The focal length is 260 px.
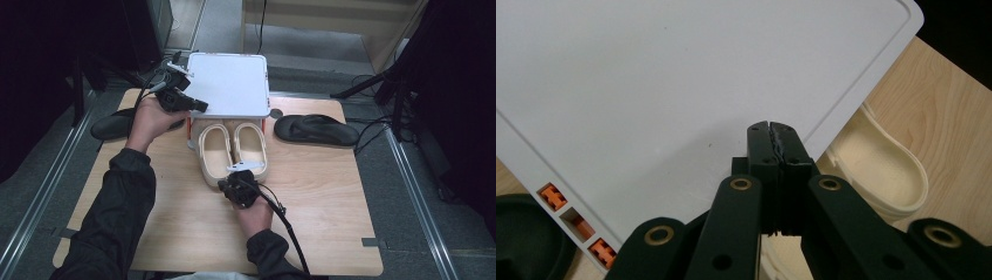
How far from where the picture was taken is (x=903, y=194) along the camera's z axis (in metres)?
0.315

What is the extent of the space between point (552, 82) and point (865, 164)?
0.323m

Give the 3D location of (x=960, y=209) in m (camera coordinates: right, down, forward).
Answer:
(0.273, 0.088, 0.322)

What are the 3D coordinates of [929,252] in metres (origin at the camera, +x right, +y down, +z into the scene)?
(0.038, 0.023, 0.052)

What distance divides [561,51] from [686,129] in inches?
2.64

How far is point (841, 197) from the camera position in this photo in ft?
0.215

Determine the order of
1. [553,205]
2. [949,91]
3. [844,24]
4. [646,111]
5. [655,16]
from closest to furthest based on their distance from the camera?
[553,205] < [646,111] < [655,16] < [844,24] < [949,91]

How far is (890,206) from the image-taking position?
0.982 ft

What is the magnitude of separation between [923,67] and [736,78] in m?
0.434

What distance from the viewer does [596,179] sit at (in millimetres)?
94

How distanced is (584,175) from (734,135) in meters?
0.061

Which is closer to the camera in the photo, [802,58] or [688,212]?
[688,212]

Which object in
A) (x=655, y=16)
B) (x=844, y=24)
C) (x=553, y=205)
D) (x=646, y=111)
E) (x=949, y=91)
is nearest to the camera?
(x=553, y=205)

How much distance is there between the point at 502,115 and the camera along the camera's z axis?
0.096 m

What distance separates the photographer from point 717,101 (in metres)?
0.121

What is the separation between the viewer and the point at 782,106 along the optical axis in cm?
12.6

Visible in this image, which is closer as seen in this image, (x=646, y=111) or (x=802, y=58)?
(x=646, y=111)

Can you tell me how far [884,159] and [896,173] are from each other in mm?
22

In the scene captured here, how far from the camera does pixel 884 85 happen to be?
38.9cm

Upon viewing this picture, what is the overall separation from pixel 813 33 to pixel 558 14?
133 mm

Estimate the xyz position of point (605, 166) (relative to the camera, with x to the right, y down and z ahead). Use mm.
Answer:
(-53, 10, 97)

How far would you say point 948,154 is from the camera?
1.167 feet

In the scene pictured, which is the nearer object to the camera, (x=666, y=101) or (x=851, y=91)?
(x=666, y=101)
